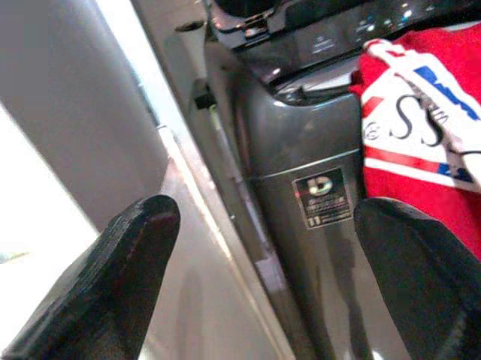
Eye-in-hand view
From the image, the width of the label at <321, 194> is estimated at 5.3 centimeters.
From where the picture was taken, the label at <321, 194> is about 33.5 centimeters away.
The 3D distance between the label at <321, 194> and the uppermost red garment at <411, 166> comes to 9.2 centimeters.
